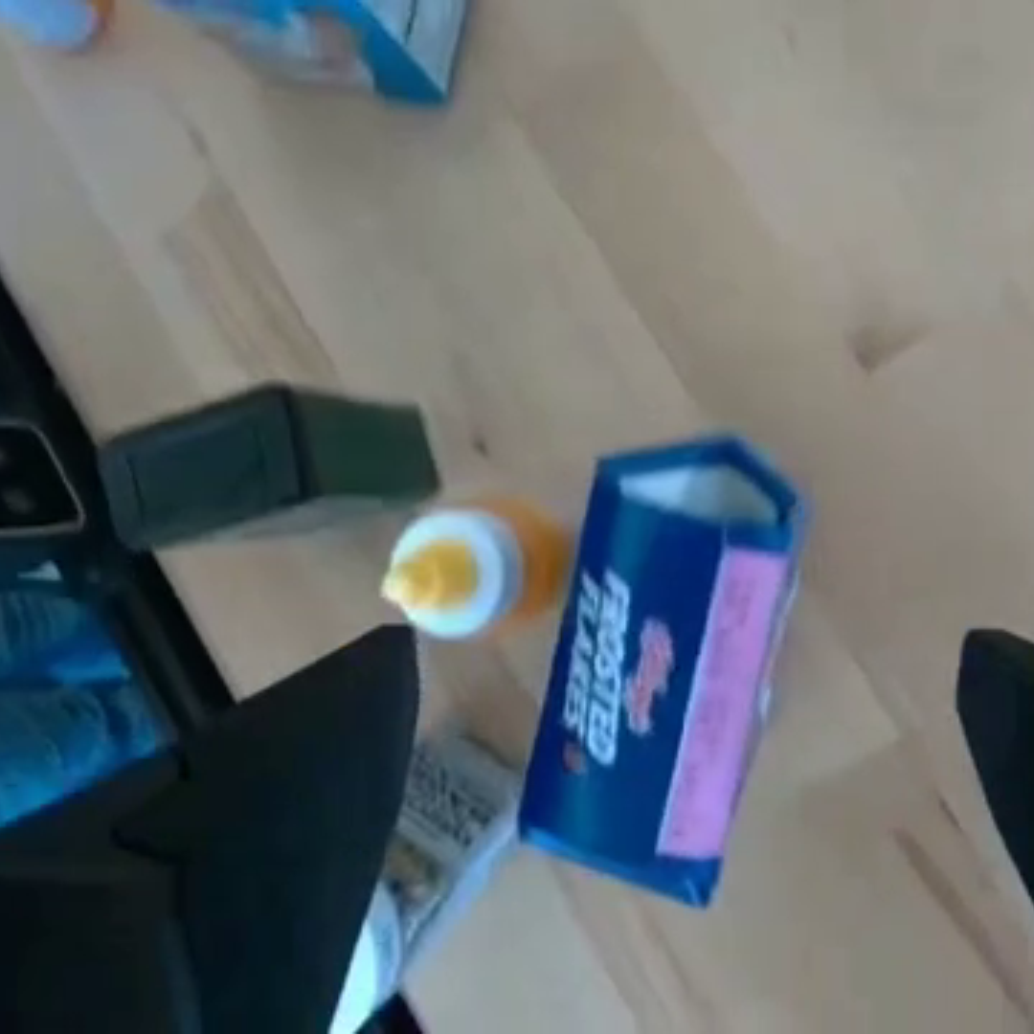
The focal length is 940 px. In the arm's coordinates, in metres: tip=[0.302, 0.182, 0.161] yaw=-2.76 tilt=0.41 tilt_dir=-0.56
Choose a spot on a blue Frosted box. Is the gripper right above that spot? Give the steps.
Blue Frosted box: at (693, 527)
Where the gripper would land: (745, 613)
Error right in the picture ≈ -0.008 m
Error up in the picture ≈ 0.015 m
Picture right, in the arm's axes = (cos(yaw), sin(yaw)) = (cos(-2.76), sin(-2.76)) = (-0.928, -0.372)
Picture up, in the arm's axes = (-sin(yaw), cos(yaw)) = (0.372, -0.928)
Move = error right × picture right + error up × picture up = -0.008 × (-0.928, -0.372) + 0.015 × (0.372, -0.928) = (0.013, -0.011) m
Target = tip + move = (0.302, 0.182) + (0.013, -0.011) = (0.315, 0.171) m
Distance to move = √(0.013² + (-0.011)²) = 0.017 m
Lined up (within 0.02 m)? 0.017 < 0.02, so yes
